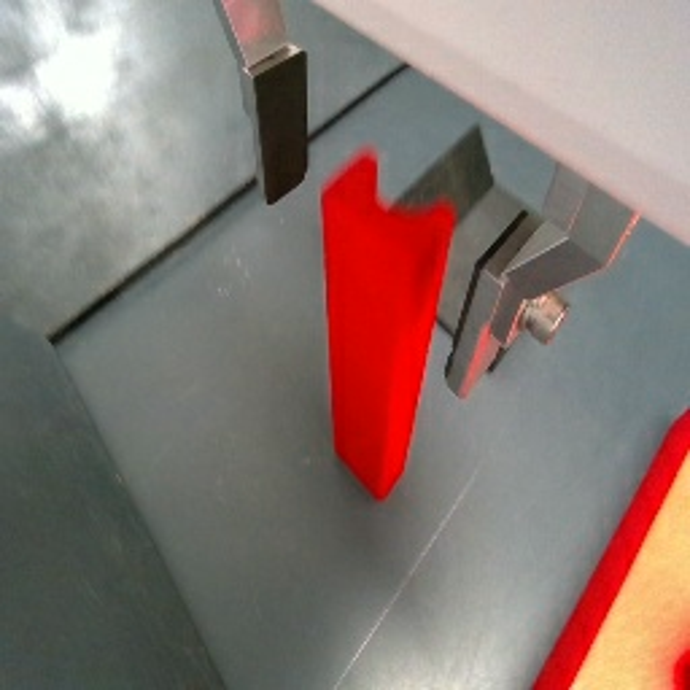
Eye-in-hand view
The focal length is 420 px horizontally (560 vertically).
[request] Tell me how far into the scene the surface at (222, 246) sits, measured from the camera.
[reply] 0.337 m
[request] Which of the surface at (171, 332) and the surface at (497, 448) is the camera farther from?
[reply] The surface at (171, 332)
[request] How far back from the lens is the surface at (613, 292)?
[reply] 0.310 m
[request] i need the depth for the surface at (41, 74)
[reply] 0.287 m
